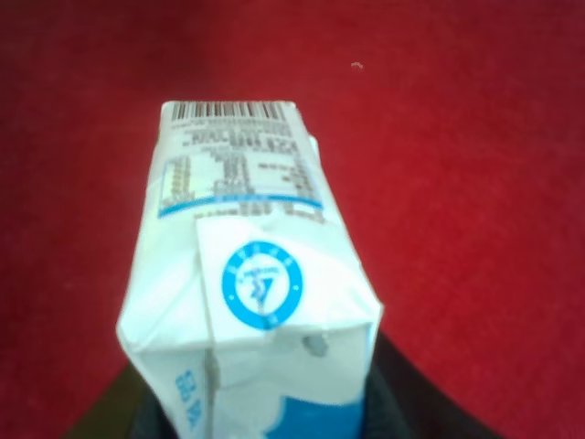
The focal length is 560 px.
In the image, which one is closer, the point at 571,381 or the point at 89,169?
the point at 89,169

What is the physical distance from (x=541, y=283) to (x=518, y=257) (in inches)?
0.90

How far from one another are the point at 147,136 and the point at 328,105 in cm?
10.1

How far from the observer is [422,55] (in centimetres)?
31.0

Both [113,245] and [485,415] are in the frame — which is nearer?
[113,245]

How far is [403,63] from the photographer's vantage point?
0.310 metres

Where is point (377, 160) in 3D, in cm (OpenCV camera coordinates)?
(4.5, -4.0, 32.0)

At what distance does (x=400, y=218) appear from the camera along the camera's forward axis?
1.075 feet

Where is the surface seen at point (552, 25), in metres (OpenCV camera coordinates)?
(0.140, -0.113, 0.311)

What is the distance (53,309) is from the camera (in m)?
0.325

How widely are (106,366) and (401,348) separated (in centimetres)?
17.7

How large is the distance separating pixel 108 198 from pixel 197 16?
0.109 meters

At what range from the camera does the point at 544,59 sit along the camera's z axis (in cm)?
31.5

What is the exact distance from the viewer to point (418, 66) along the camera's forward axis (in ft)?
1.019

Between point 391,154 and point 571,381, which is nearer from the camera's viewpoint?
point 391,154

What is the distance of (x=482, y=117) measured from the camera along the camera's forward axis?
31.9 cm

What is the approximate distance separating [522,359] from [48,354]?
0.286m

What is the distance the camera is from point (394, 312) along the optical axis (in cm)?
34.0

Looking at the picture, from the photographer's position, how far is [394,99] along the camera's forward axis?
1.028 feet

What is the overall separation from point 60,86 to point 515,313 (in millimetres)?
292

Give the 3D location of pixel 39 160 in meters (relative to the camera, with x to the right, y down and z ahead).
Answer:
(-0.140, -0.038, 0.307)
